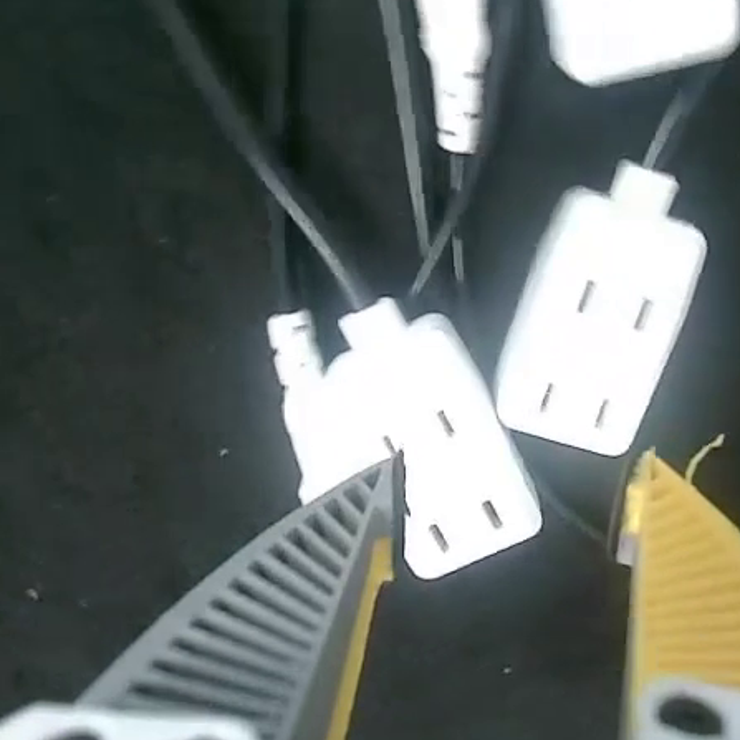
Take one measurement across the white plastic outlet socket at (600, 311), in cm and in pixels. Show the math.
Actual size: about 5.5 cm
Edge pixels: (555, 443), (650, 171)
Apparent size = sqrt((650 - 555)^2 + (443 - 171)^2) = 288 px
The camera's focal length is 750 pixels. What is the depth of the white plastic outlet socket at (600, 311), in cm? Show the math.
Depth = focal length * actual size / apparent size = 750 * 5.5 / 288 = 14.3 cm
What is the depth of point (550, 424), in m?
0.15
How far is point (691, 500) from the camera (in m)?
0.12
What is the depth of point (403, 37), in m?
0.14
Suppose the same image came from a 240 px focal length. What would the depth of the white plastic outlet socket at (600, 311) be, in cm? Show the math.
Depth = focal length * actual size / apparent size = 240 * 5.5 / 288 = 4.6 cm
